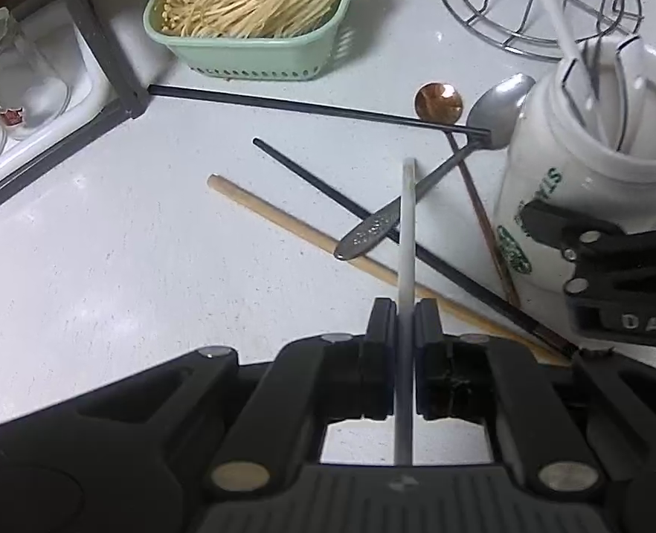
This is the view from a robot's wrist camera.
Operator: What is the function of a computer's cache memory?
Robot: Cache memory stores frequently used data so that the processor can access it quickly.
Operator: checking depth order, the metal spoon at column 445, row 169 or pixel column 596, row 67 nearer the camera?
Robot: pixel column 596, row 67
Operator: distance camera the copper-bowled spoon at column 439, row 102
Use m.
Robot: 0.347
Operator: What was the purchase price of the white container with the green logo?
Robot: The photo cannot show its price.
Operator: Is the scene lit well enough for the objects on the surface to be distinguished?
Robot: Yes, the scene is bright enough for the objects to be clearly distinguished.
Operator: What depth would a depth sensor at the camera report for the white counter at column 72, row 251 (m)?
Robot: 0.343
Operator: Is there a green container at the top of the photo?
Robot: Yes, a pale green container is visible at the top.
